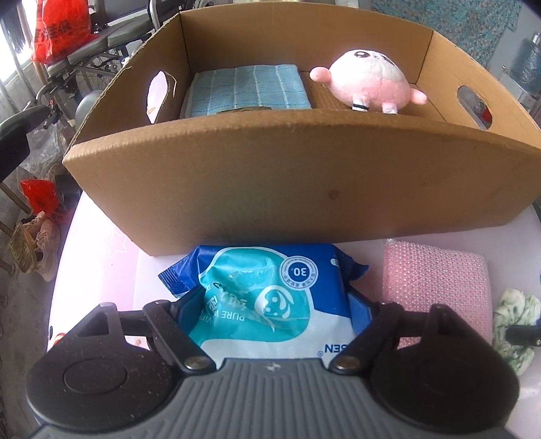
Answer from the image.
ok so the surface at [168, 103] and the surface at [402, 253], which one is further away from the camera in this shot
the surface at [168, 103]

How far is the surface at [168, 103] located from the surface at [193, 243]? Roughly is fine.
6 in

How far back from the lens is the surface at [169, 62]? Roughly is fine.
8 in

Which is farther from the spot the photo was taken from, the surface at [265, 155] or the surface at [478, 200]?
the surface at [478, 200]

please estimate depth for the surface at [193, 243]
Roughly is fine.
7 in

